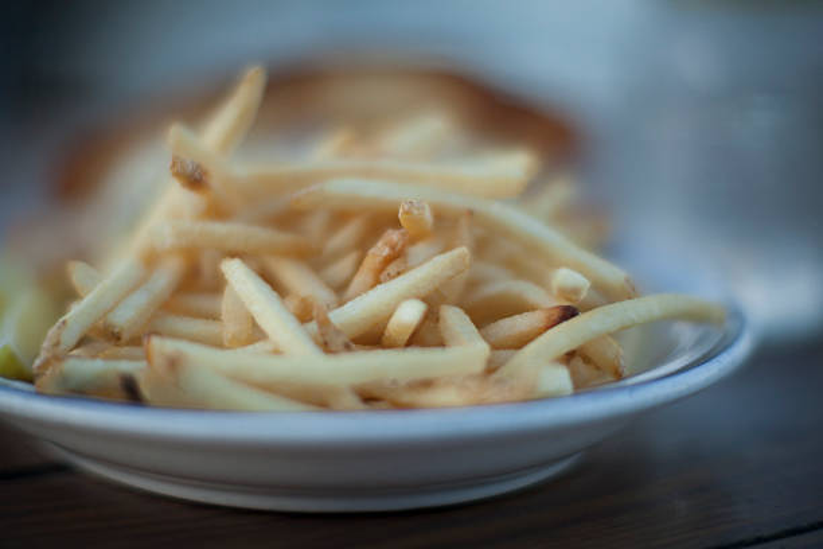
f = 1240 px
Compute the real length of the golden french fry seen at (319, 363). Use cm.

7.2 cm

